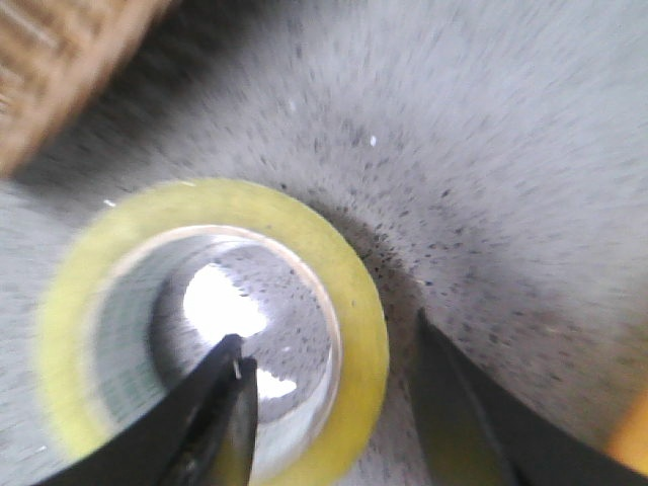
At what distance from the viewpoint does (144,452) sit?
70 mm

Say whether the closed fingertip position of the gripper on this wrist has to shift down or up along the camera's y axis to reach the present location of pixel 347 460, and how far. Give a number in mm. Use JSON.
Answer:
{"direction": "down", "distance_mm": 40}

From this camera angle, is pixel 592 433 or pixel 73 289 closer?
pixel 73 289

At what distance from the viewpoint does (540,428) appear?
7.1 centimetres

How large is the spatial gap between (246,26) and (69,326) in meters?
0.135

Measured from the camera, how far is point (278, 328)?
0.206 m

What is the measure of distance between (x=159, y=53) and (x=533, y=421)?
0.643 feet

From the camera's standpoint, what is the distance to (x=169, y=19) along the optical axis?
0.685 ft

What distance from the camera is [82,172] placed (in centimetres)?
20.9

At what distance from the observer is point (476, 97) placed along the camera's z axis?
20.9 cm

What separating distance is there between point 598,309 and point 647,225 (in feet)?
0.131

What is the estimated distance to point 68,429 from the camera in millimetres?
159

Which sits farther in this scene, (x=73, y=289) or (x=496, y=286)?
(x=496, y=286)

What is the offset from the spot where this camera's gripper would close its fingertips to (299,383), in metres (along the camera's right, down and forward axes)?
(-0.012, 0.030, 0.088)

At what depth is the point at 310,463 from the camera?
157 millimetres

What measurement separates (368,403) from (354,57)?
138 mm

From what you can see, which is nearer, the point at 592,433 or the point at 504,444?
the point at 504,444

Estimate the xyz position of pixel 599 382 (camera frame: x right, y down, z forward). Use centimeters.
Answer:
(11.2, 6.1, 20.3)

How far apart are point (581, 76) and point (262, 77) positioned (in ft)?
0.436

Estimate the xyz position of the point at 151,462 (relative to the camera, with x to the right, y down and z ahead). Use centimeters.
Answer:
(-2.3, 3.1, 6.7)

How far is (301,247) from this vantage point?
159mm

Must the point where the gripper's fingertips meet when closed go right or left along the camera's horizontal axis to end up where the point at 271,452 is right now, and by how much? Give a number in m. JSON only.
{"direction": "left", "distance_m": 0.019}

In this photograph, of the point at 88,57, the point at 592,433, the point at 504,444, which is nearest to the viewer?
the point at 504,444

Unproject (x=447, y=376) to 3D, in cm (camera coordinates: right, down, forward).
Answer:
(2.3, 2.6, 9.0)

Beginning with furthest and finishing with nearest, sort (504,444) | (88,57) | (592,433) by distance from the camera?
(592,433), (88,57), (504,444)

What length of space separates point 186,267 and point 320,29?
0.374ft

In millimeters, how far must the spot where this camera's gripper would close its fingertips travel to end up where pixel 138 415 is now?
91
